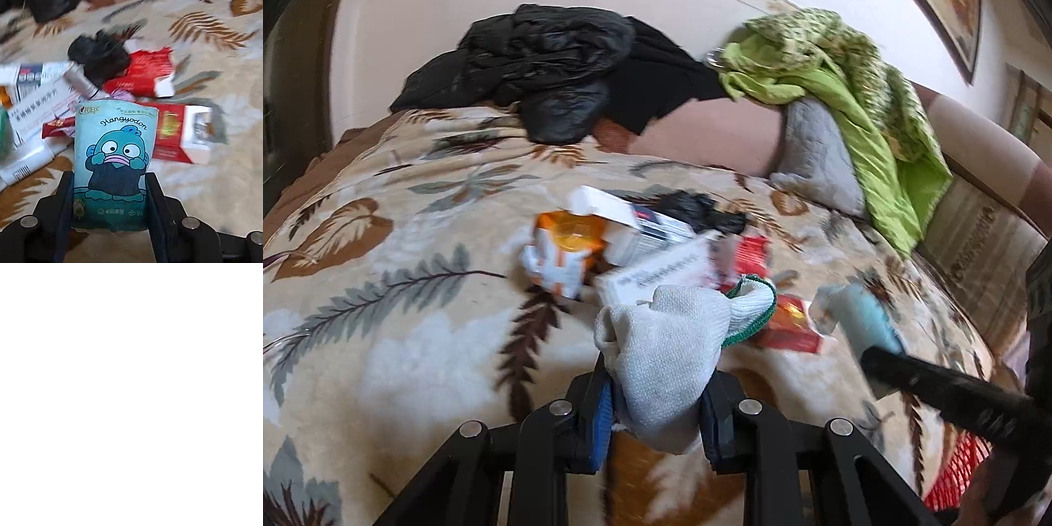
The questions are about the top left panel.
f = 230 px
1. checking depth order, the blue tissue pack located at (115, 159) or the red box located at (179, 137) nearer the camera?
blue tissue pack
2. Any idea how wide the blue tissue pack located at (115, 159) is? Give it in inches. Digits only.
1.5
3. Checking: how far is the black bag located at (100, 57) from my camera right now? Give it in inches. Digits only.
9.9
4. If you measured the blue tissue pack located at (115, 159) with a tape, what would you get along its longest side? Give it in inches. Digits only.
2.6
